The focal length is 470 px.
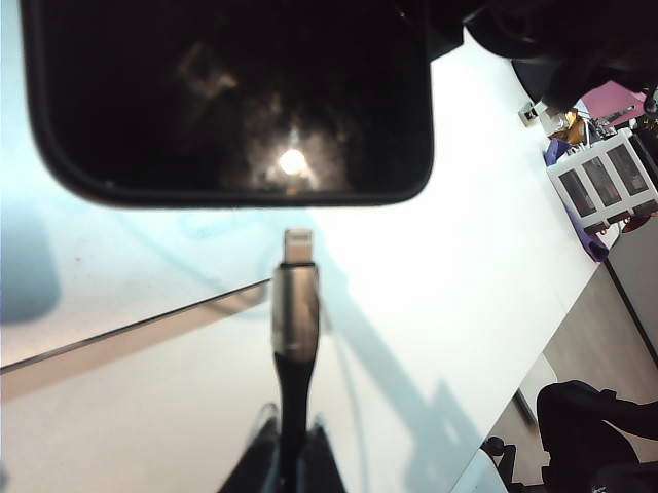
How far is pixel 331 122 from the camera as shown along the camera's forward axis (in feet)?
0.32

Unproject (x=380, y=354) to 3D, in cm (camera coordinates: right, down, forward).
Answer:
(3.3, 8.2, 35.7)

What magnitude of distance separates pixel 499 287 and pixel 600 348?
3629mm

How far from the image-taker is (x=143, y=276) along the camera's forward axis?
0.22m

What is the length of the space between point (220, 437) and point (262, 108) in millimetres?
198

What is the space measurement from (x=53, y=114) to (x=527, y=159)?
985 mm

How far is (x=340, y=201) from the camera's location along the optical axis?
0.10m

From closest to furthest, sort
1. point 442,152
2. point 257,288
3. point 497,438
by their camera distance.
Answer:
point 257,288 → point 442,152 → point 497,438

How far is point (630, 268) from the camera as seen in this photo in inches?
197.26

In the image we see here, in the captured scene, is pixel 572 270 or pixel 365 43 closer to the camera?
pixel 365 43

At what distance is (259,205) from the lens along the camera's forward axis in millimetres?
89

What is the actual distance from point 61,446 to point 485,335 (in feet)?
1.34

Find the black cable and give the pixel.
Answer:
(293, 359)

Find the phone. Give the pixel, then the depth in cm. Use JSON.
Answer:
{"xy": [227, 92], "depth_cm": 8.5}

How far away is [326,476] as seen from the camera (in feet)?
0.26

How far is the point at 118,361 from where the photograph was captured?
0.22 m

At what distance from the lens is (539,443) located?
2186 mm

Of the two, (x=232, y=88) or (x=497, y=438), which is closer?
(x=232, y=88)

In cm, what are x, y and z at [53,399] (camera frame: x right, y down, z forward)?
(-11.6, 6.2, 19.2)
